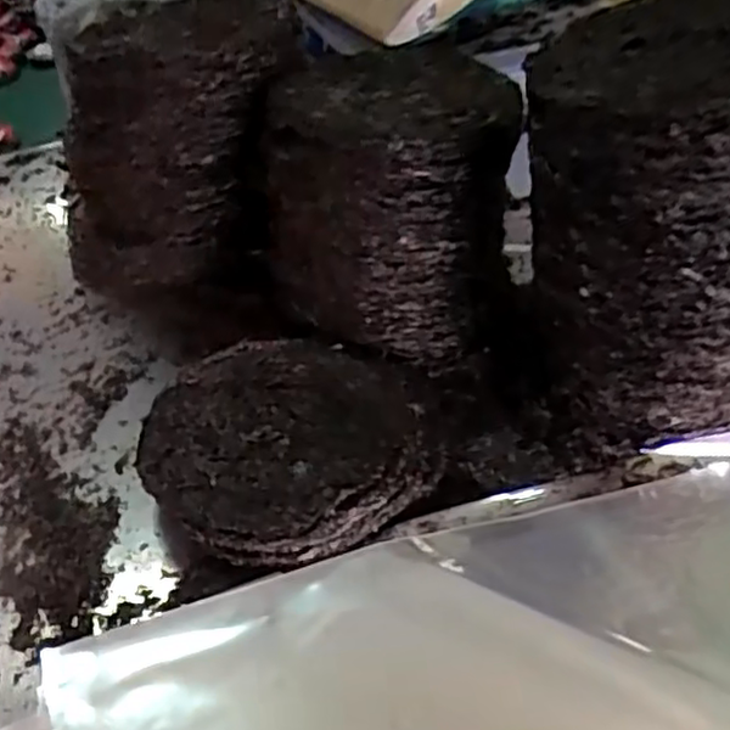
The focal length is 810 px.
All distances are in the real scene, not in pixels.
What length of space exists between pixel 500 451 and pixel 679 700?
225mm

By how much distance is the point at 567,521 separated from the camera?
0.568 m

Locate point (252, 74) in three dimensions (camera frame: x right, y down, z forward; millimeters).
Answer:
(-97, -241, 711)

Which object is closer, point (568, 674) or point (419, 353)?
point (568, 674)

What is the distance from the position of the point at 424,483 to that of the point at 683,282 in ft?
0.683

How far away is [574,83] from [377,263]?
19.6cm

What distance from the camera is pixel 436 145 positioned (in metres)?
0.621

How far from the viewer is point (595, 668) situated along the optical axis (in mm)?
467

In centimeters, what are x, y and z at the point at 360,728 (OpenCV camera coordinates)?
(-0.2, 21.2, 45.2)

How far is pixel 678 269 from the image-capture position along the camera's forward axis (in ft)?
1.747

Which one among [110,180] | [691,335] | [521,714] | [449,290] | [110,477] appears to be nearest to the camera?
[521,714]

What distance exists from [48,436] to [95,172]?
28.3 centimetres

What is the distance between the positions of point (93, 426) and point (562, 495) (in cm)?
39.2

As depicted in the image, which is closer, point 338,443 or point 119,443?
point 338,443

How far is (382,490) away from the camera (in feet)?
1.796

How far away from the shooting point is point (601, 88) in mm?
524

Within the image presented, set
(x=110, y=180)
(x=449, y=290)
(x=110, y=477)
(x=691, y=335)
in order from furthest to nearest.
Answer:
(x=110, y=180)
(x=449, y=290)
(x=110, y=477)
(x=691, y=335)

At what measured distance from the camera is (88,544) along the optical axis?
0.576 m

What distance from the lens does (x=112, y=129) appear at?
0.735 m

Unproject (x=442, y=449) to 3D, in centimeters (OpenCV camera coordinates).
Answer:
(5.6, 6.4, 61.0)

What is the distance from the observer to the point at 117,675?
1.566ft

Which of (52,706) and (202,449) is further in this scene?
(202,449)

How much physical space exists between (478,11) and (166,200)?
1.210ft
